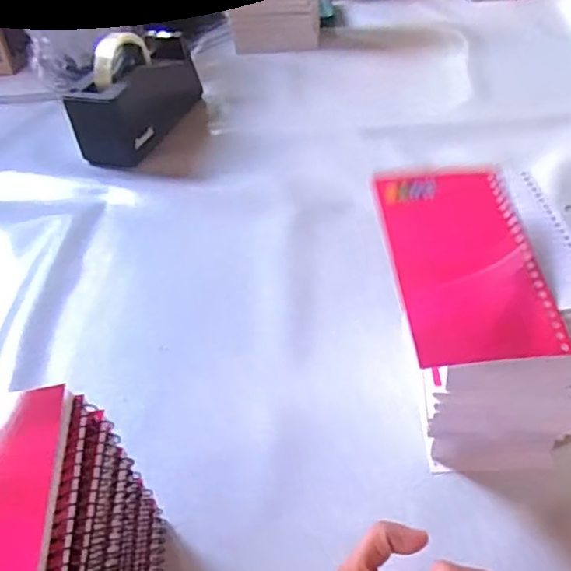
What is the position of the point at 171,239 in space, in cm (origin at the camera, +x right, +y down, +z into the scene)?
(-11.6, -4.6, 61.5)

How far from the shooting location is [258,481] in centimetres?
40.8

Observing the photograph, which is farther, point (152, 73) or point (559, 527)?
point (152, 73)

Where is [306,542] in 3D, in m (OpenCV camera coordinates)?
(0.013, 0.159, 0.373)

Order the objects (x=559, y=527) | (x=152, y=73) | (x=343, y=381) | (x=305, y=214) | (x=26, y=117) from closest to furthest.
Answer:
(x=559, y=527), (x=343, y=381), (x=305, y=214), (x=152, y=73), (x=26, y=117)

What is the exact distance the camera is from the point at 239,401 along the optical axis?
0.461 metres

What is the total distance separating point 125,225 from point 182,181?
0.101 m

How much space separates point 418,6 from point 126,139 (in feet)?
1.851

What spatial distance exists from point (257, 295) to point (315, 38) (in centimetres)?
53.1

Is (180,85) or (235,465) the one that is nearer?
(235,465)

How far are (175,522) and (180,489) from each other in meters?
0.023

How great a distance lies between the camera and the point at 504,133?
0.673 m

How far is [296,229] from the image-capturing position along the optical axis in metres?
0.610

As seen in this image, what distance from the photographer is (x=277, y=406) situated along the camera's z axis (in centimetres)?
45.4

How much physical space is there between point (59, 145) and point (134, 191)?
7.22 inches

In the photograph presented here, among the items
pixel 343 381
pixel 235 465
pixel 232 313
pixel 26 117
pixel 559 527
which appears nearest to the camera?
pixel 559 527

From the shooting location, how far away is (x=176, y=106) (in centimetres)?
79.0

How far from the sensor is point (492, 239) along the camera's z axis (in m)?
0.342

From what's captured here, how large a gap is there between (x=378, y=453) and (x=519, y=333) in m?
0.154

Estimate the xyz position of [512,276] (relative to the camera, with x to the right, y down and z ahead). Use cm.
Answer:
(12.3, -0.5, 32.7)

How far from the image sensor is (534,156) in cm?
64.1

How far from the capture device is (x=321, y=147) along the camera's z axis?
2.396 feet

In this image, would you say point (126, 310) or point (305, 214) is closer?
point (126, 310)
